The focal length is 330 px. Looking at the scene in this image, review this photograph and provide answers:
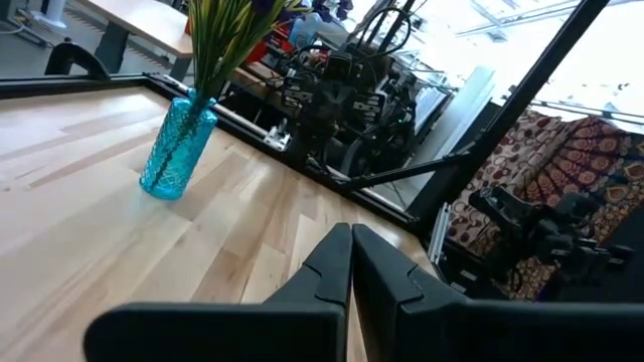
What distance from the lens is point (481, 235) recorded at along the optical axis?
297.4cm

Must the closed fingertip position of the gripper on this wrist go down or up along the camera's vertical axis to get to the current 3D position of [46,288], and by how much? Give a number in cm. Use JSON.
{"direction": "down", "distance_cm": 5.8}

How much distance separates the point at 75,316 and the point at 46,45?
358.1 centimetres

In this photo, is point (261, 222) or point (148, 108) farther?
point (148, 108)

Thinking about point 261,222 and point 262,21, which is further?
point 261,222

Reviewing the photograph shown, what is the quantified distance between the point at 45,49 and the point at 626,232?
4490mm

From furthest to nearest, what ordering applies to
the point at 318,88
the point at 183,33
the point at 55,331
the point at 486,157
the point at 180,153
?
1. the point at 183,33
2. the point at 486,157
3. the point at 318,88
4. the point at 180,153
5. the point at 55,331

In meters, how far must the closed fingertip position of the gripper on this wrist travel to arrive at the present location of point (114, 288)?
0.250

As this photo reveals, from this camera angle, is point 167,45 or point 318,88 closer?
point 318,88

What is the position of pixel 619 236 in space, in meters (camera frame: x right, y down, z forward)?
(1.879, 0.337, 2.052)

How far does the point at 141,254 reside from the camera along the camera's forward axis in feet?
1.016

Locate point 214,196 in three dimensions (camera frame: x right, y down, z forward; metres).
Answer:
(-0.159, 0.018, 0.474)

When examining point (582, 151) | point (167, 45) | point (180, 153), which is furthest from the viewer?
point (582, 151)

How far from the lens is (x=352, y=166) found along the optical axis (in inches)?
84.88

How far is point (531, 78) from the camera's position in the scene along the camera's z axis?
69.8 cm

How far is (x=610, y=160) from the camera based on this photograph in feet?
7.444

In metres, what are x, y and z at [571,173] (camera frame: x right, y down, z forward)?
(1.886, -0.080, 2.464)

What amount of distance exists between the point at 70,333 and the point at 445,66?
5.605 metres

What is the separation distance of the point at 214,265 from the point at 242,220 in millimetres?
111

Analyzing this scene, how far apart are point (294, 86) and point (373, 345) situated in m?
0.549

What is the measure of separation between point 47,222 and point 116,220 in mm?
55

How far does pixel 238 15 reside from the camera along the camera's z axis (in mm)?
320

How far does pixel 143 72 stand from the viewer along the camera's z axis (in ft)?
2.332

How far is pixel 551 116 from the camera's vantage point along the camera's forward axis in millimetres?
3083

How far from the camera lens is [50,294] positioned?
0.772 ft

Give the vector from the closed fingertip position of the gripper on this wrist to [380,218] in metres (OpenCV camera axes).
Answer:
(0.128, 0.065, 0.683)

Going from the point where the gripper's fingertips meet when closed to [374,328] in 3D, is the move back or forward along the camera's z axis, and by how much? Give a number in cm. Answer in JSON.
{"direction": "back", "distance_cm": 3.1}
